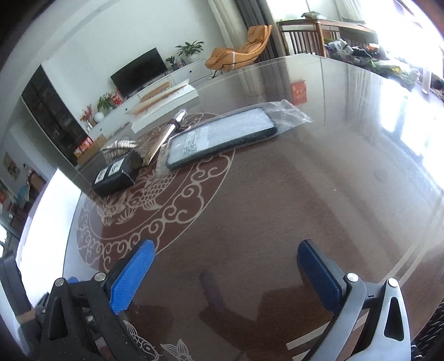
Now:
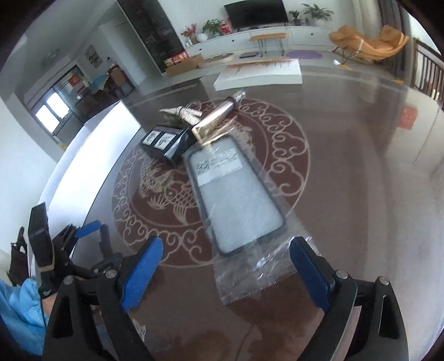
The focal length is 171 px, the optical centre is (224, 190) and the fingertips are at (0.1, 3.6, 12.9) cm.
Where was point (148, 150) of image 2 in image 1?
[101, 188]
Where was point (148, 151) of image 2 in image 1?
[100, 192]
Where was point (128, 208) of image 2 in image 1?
[99, 244]
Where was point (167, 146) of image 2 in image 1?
[121, 166]
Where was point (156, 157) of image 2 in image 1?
[108, 193]
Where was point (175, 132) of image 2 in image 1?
[122, 157]
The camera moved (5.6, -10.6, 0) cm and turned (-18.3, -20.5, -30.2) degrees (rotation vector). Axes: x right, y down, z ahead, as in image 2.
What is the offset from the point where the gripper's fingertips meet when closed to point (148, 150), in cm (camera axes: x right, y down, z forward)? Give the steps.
Match in image 1: (101, 188)
Lens distortion: too large to triangulate
Estimated depth ≈ 26.8 cm
Right of the camera ≈ -13.1 cm
Down from the camera ≈ -7.0 cm
From the fingertips = (right, down, depth) − fingertips = (-13.1, -7.0, 26.8) − (0.1, 3.6, 12.9) = (-13.2, -10.6, 13.9) cm
Between the fingers? no
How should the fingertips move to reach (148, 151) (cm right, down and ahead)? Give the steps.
Match in image 1: (100, 192)
Lens distortion: too large to triangulate
Estimated depth ≈ 27.6 cm
Right of the camera ≈ -13.5 cm
Down from the camera ≈ -6.9 cm
From the fingertips = (right, down, depth) − fingertips = (-13.5, -6.9, 27.6) − (0.1, 3.6, 12.9) = (-13.6, -10.5, 14.7) cm
Between the fingers? no
